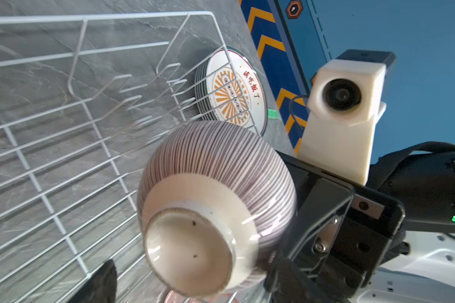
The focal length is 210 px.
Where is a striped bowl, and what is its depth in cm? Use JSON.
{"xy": [217, 188], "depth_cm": 10.4}
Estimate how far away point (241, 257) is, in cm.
10.4
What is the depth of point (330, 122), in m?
0.145
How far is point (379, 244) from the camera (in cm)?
14.3
